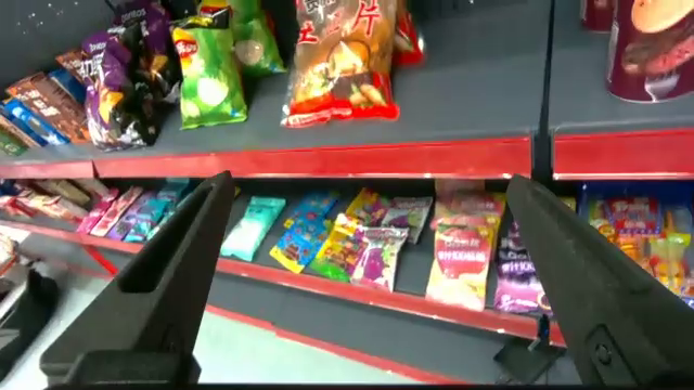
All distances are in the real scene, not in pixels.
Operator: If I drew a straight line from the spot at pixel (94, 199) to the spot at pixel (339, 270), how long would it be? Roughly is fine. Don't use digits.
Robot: One thousand one hundred sixteen millimetres
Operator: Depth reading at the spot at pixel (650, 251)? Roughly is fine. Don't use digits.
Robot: Five hundred sixty-nine millimetres
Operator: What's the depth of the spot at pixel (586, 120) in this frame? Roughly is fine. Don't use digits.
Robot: Three hundred five millimetres
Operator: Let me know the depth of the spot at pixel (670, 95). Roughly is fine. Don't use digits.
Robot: Two hundred eighty-six millimetres
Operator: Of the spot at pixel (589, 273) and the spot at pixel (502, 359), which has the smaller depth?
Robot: The spot at pixel (589, 273)
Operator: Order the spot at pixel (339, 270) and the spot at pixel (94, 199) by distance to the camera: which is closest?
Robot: The spot at pixel (339, 270)
